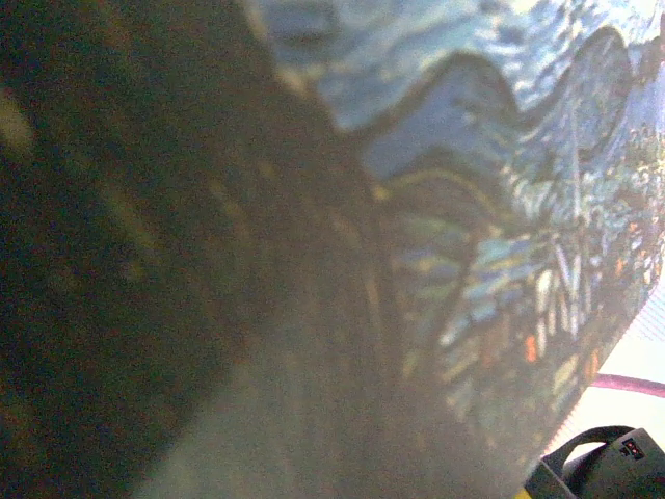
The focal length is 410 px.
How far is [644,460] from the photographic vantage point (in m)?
0.198

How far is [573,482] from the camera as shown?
8.26 inches

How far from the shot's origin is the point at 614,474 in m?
0.200

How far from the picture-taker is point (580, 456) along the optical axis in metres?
0.220

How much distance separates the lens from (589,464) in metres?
0.211
